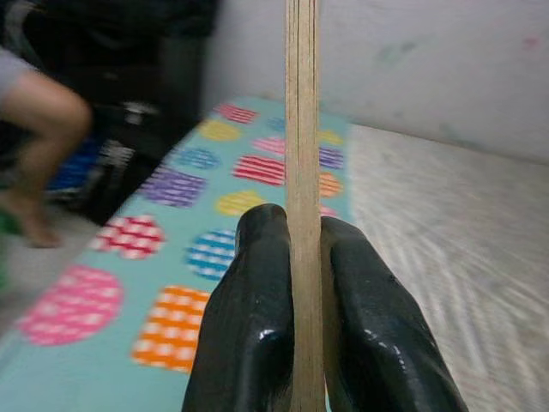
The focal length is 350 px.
Figure out whether the book at (300, 129) or the point at (482, 319) is nearer the camera. Reply in plain English. -> Closer: the book at (300, 129)
Find the distance between the point at (137, 111) and the camera. Give it in centimeters. Reply in plain English. -> Somewhere near 113 centimetres.
The point at (333, 397) and the point at (386, 186): how much farther off is the second one (centimeters)? Reply in plain English. -> Just about 89 centimetres.
